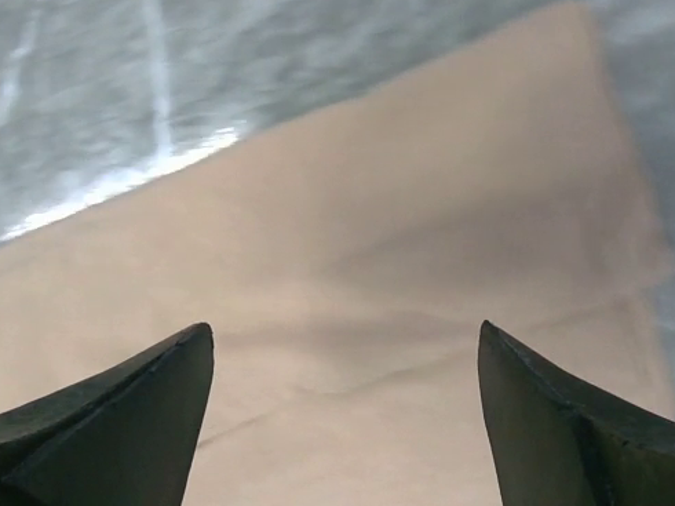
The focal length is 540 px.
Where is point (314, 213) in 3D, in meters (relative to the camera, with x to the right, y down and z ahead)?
(-0.009, -0.015, 0.212)

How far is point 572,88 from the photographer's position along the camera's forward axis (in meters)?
0.197

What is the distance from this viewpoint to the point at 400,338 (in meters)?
0.219

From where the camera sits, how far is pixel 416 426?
0.226m

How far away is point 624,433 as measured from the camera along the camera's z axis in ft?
0.239

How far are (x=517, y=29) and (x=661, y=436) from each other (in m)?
0.163

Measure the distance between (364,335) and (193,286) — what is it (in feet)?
0.236

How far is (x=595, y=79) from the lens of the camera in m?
0.195

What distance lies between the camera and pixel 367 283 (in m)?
0.216

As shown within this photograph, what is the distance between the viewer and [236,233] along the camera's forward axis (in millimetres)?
216

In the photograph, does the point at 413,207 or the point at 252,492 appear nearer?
the point at 413,207

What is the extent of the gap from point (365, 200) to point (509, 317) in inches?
2.92

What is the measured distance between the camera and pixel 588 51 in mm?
194

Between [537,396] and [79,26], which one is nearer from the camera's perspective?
[537,396]

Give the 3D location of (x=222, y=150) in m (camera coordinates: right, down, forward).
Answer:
(-0.044, -0.039, 0.210)

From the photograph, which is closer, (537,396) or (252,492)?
(537,396)

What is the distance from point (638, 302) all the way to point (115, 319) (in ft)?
0.697

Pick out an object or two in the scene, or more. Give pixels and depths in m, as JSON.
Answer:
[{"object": "flat tan cloth", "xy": [351, 316], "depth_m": 0.219}]
